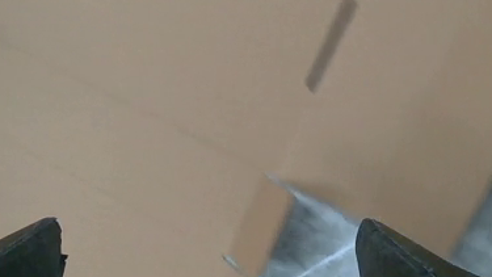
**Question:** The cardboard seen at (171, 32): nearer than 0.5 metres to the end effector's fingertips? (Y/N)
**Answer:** Y

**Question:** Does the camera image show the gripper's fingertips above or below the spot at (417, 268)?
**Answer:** above

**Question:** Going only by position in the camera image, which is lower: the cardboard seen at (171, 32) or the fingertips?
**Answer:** the fingertips

